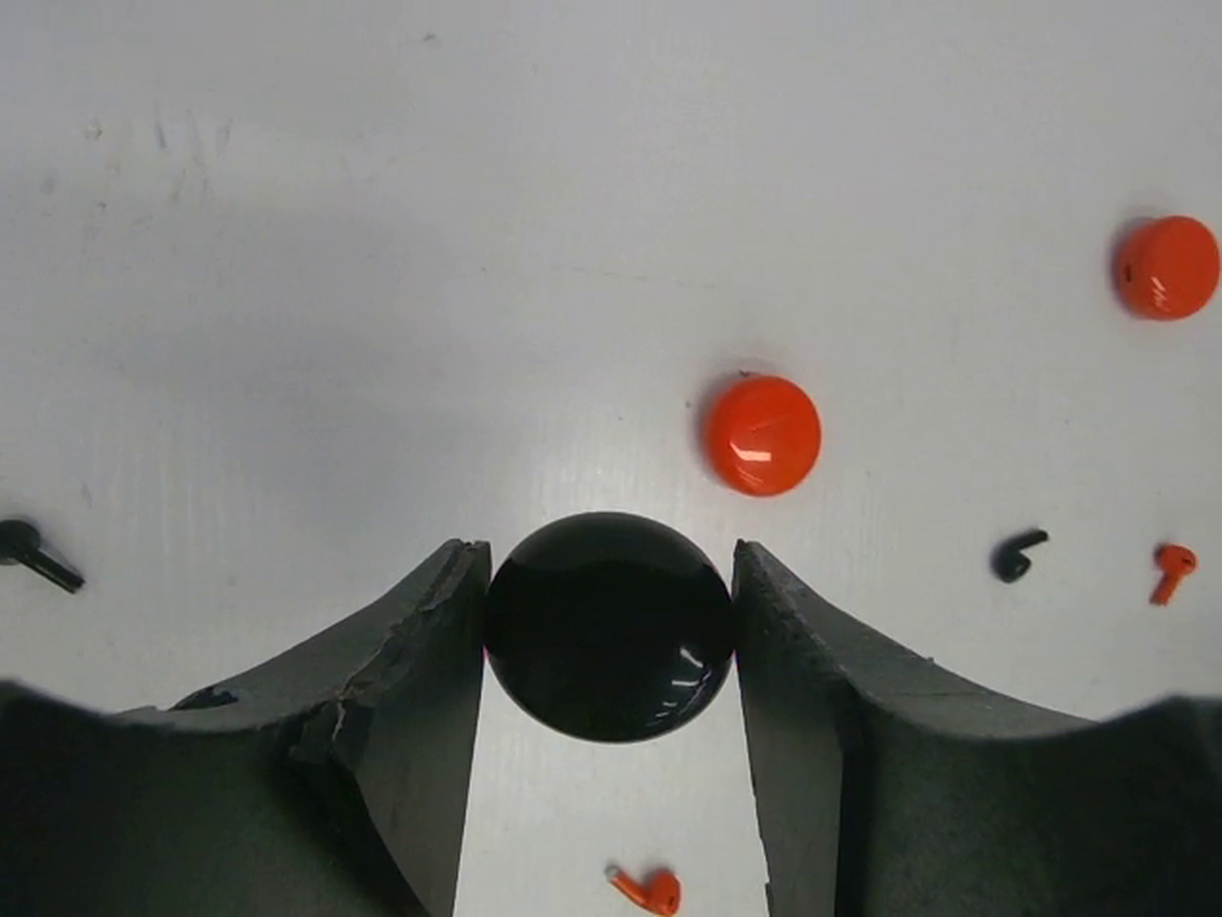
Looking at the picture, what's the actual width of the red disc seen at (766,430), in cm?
Close to 4.8 cm.
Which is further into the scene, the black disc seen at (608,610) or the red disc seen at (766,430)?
The red disc sits farther back.
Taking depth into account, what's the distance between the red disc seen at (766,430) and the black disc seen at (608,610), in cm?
Straight line: 17.9 cm.
